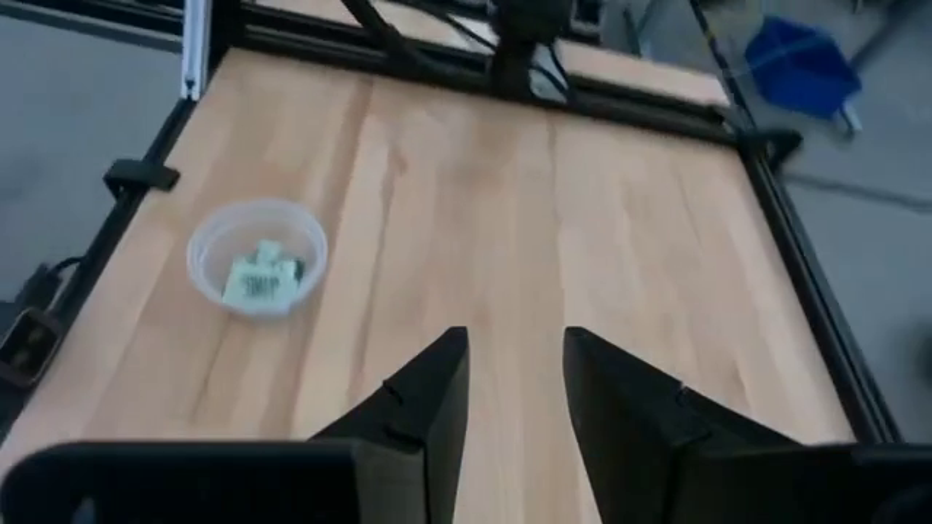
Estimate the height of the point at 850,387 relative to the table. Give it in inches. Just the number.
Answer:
0.6
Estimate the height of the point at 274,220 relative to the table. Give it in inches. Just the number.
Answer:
0.7
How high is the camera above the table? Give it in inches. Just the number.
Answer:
15.5
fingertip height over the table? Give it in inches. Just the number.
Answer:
11.8
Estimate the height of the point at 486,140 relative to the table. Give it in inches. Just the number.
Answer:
0.0
